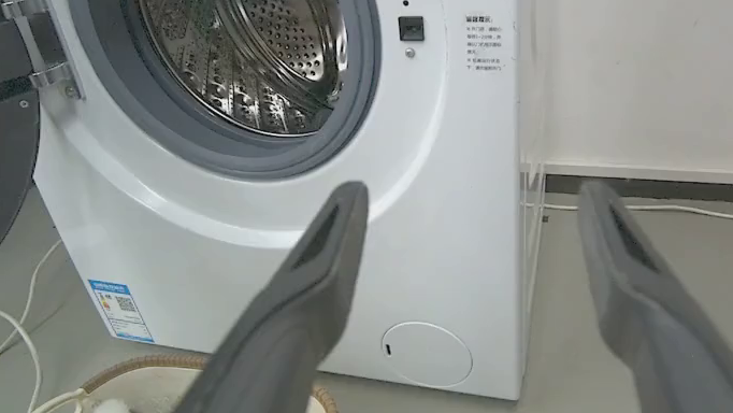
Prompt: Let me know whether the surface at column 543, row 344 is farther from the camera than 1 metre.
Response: nope

